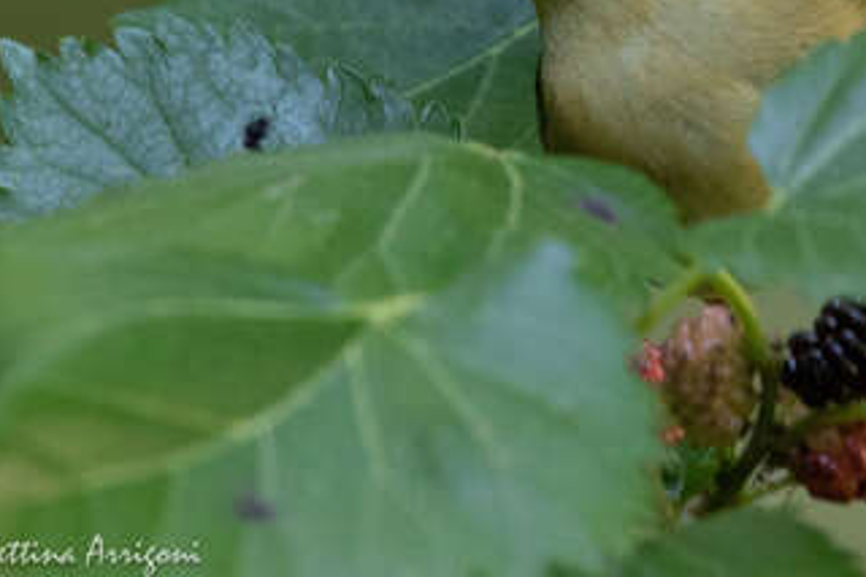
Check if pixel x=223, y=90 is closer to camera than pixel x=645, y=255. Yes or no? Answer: No
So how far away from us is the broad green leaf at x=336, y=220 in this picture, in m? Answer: 0.188
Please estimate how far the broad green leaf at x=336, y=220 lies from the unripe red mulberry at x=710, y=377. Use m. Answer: 0.035
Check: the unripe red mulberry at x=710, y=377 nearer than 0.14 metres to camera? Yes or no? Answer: No
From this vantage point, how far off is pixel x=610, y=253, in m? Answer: 0.190
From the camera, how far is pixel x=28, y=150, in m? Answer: 0.222
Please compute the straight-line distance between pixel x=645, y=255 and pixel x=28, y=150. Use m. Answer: 0.058
